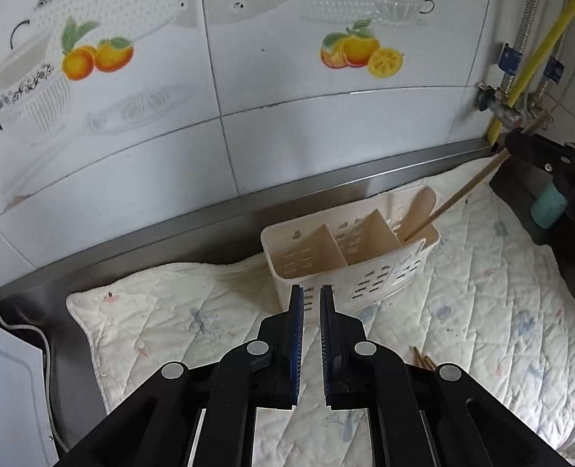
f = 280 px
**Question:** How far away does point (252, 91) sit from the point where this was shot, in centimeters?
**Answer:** 22.5 cm

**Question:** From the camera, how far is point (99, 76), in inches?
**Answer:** 6.2 in

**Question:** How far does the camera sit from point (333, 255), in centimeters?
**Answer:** 27.3 cm

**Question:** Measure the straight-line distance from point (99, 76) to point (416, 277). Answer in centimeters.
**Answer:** 44.5 cm

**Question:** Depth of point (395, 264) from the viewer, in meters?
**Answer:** 0.264 m

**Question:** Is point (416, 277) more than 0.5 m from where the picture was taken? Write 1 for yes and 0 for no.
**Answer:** 0

